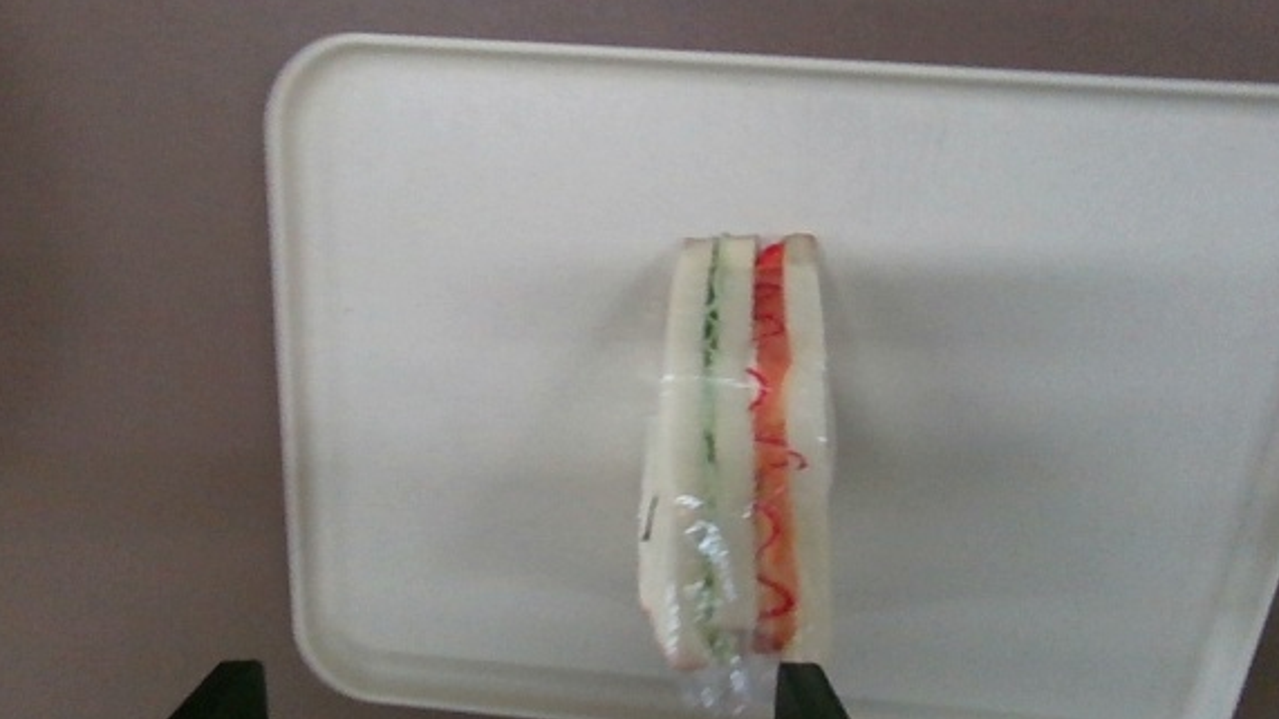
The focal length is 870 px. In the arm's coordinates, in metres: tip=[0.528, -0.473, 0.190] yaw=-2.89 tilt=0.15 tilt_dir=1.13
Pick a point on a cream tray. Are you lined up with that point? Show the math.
Cream tray: pixel (453, 406)
Going straight down, the gripper lands at: (601, 405)
Error right in the picture ≈ -0.058 m
Error up in the picture ≈ -0.001 m
Picture right, in the arm's axes = (cos(yaw), sin(yaw)) = (cos(-2.89), sin(-2.89)) = (-0.969, -0.249)
Picture up, in the arm's axes = (-sin(yaw), cos(yaw)) = (0.249, -0.969)
Move = error right · picture right + error up · picture up = -0.058 · (-0.969, -0.249) + (-0.001) · (0.249, -0.969) = (0.056, 0.015) m
Goal = tip + move = (0.528, -0.473) + (0.056, 0.015) = (0.584, -0.458) m
Distance to move = √(0.056² + 0.015²) = 0.058 m
Lined up (within 0.02 m)? 0.058 ≥ 0.02, so no
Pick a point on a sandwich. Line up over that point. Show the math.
Sandwich: pixel (742, 451)
Going straight down, the gripper lands at: (601, 405)
Error right in the picture ≈ 0.046 m
Error up in the picture ≈ 0.012 m, ignoring height (the point only appears below the landing spot because of the viewpoint)
Picture right, in the arm's axes = (cos(yaw), sin(yaw)) = (cos(-2.89), sin(-2.89)) = (-0.969, -0.249)
Picture up, in the arm's axes = (-sin(yaw), cos(yaw)) = (0.249, -0.969)
Move = error right · picture right + error up · picture up = 0.046 · (-0.969, -0.249) + 0.012 · (0.249, -0.969) = (-0.042, -0.023) m
Goal = tip + move = (0.528, -0.473) + (-0.042, -0.023) = (0.486, -0.496) m
Distance to move = √((-0.042)² + (-0.023)²) = 0.048 m
Lined up before the move (within 0.02 m)? 0.048 ≥ 0.02, so no
